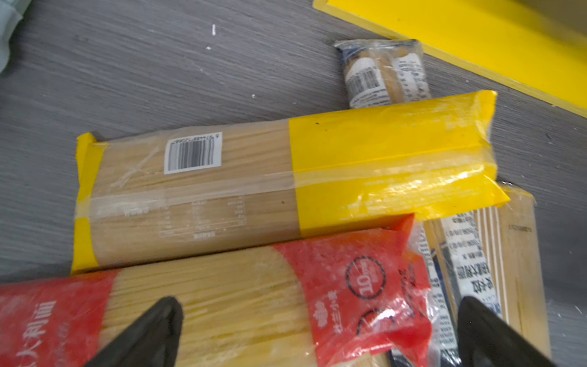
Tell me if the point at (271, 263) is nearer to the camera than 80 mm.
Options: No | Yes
No

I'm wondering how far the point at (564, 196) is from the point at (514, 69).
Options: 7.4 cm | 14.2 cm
14.2 cm

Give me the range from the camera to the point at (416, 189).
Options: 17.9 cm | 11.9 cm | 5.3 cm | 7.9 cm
17.9 cm

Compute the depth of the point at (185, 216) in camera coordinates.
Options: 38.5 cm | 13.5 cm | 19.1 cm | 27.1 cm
19.1 cm

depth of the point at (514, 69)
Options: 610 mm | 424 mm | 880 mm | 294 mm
294 mm

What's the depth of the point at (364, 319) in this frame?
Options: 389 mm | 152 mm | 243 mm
152 mm

